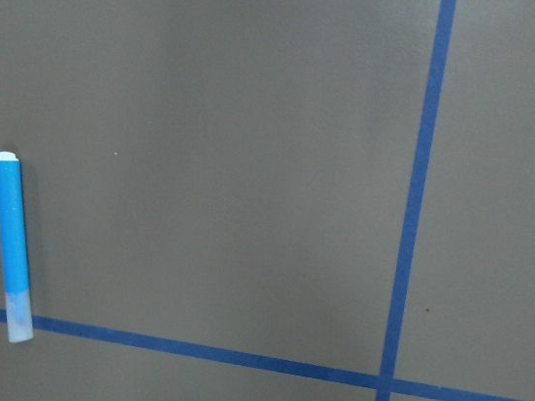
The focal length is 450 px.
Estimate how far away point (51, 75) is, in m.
0.323
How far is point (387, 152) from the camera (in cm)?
31.2
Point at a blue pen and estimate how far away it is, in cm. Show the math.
Pixel: (5, 162)
Edges: (6, 152), (20, 340)
Size in the image = √((20 − 6)² + (340 − 152)²) = 189 px
Physical size ≈ 13.9 cm
Depth = focal length × physical size ÷ size in the image = 450 × 13.9 ÷ 189 = 33.1 cm
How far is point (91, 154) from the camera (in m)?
0.324
